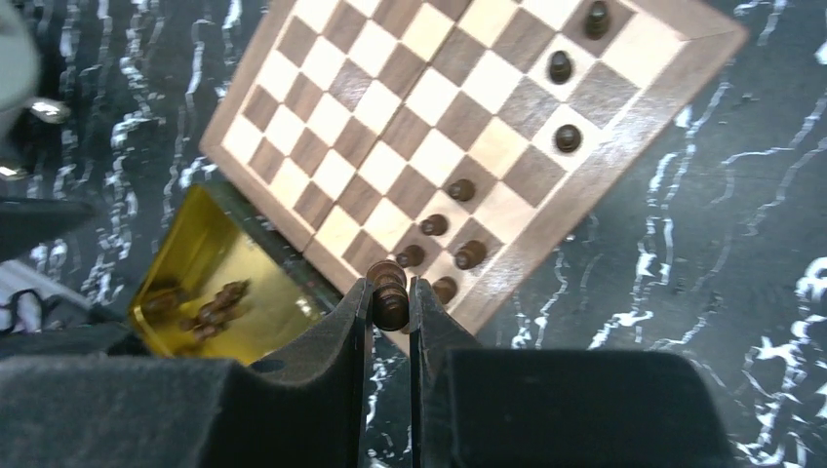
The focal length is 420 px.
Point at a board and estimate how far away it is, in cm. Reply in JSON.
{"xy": [394, 97], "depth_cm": 30.1}
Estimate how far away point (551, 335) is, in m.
0.303
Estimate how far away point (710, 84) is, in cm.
25.1
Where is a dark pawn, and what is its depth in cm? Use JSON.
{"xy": [561, 62], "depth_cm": 25.0}
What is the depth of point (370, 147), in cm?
31.2
